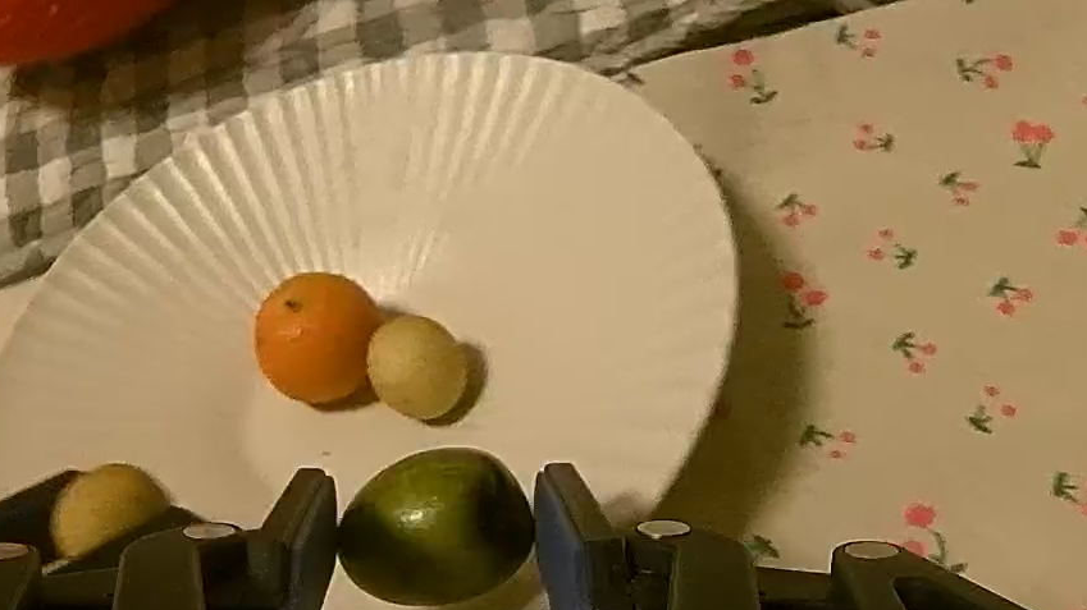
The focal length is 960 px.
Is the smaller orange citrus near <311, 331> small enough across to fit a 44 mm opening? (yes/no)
yes
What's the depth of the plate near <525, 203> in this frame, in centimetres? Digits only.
26.8
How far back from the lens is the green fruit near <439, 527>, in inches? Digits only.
5.1
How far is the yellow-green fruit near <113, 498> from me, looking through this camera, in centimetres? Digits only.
18.8
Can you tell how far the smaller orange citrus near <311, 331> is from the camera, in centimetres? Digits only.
25.0
